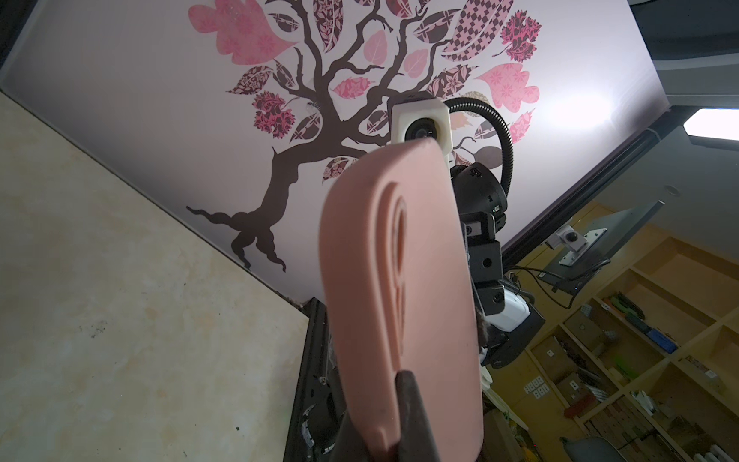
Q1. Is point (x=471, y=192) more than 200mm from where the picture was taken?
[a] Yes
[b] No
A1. [a] Yes

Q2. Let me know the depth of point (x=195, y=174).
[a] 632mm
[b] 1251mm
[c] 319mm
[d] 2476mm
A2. [a] 632mm

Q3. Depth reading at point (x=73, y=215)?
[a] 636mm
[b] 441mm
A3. [b] 441mm

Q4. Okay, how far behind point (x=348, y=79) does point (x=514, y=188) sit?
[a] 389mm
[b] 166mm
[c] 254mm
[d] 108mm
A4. [d] 108mm

